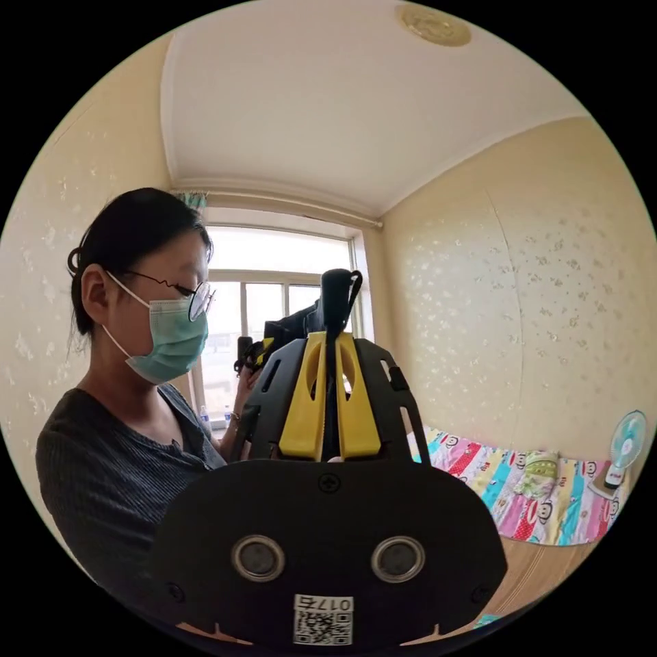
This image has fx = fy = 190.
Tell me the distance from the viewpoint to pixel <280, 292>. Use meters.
About 1.94 metres.

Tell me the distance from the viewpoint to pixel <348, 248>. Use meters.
About 2.32 metres.

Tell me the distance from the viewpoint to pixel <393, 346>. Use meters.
About 2.21 metres.

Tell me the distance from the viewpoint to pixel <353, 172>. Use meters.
About 1.53 metres.

